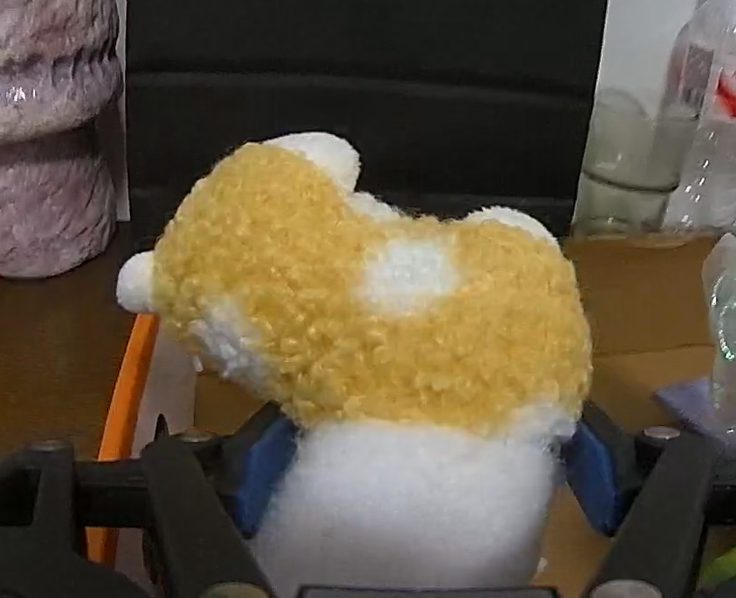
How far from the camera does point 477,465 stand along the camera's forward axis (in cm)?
11.3

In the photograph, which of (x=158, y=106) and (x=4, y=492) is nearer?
(x=4, y=492)

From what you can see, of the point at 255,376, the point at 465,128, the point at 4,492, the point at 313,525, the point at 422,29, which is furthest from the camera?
the point at 465,128

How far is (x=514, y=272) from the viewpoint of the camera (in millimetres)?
126

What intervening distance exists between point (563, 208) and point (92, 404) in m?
0.28

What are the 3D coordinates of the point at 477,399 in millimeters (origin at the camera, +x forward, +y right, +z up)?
(117, 19, -18)

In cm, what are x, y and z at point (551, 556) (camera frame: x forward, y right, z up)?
(23.6, 6.7, -9.9)

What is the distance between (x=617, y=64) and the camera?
0.45 m

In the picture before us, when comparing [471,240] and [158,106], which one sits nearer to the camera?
[471,240]

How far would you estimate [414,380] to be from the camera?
0.390 feet

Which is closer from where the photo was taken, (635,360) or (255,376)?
(255,376)

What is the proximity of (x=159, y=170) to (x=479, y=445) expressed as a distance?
288 millimetres

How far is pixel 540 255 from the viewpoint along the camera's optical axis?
131mm

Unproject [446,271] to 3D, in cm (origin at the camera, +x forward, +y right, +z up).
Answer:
(12.6, 1.5, 0.5)

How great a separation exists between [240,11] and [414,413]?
0.879 feet

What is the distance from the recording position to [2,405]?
0.957ft

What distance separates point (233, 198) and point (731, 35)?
16.12 inches

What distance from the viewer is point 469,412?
4.60 inches

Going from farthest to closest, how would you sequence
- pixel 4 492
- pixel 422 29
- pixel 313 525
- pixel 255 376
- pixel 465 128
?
pixel 465 128 > pixel 422 29 > pixel 255 376 > pixel 313 525 > pixel 4 492

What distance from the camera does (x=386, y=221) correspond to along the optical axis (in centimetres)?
13.7

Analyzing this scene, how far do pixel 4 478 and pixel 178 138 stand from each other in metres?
0.29

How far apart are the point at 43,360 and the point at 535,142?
0.29 m

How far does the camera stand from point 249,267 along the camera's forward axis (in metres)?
0.13
